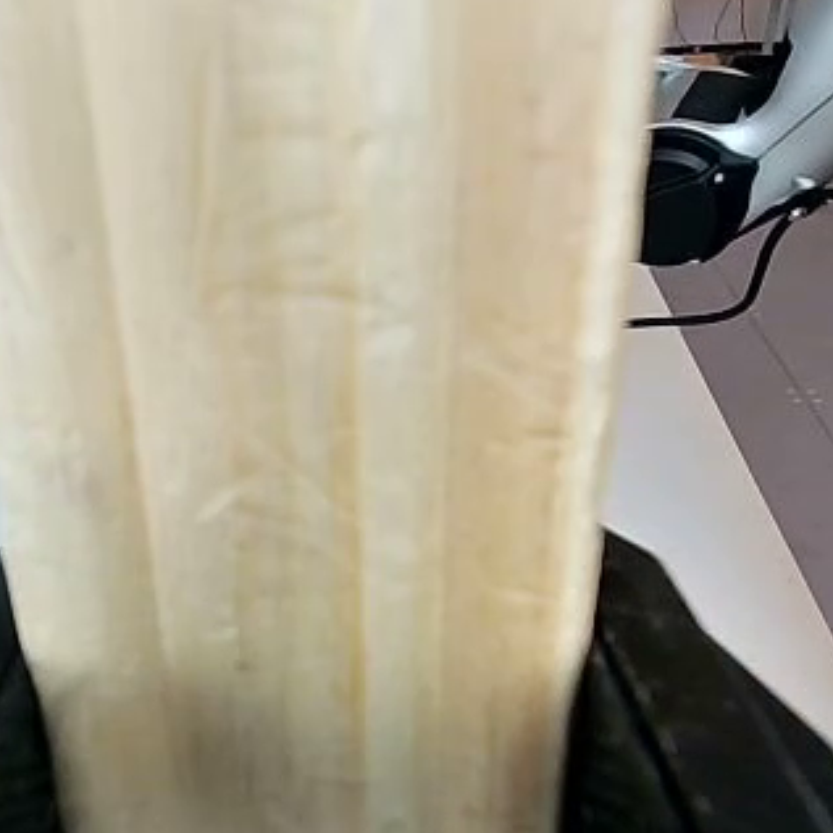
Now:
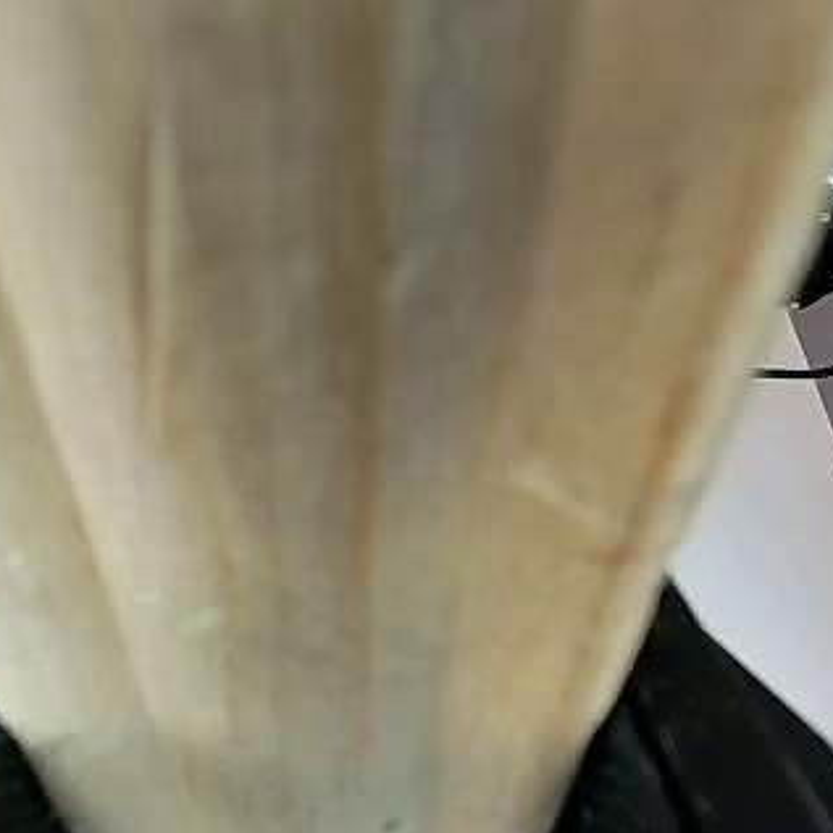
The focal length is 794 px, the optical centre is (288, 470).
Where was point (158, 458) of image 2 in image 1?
moved
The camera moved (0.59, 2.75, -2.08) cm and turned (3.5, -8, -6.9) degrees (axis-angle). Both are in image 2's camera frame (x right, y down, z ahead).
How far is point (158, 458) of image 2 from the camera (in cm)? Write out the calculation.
Same point in image 1: it moved, so can't triangulate
Estimated depth ≈ 5.2 cm
